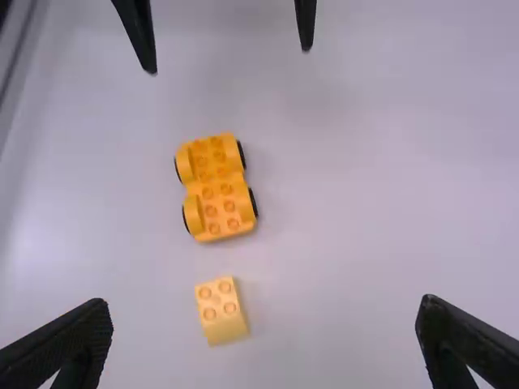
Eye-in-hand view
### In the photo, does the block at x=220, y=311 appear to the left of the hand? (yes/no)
yes

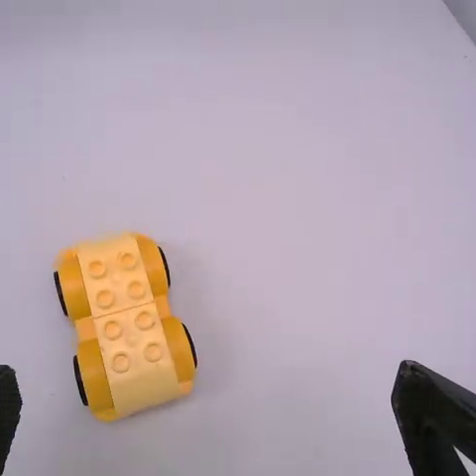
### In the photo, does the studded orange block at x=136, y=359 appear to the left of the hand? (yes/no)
yes

